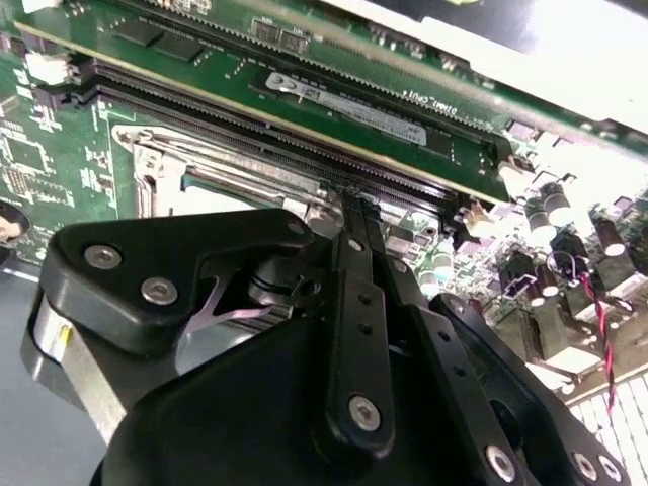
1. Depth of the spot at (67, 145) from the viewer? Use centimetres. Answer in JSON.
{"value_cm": 16.3}
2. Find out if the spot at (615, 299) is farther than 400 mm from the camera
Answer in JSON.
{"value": false}
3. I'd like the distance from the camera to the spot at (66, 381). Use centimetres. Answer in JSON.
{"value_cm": 7.8}
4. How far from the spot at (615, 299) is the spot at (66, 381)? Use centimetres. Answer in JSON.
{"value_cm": 17.8}
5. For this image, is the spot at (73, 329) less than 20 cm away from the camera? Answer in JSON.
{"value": true}
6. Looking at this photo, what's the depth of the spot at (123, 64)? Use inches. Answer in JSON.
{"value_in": 3.8}
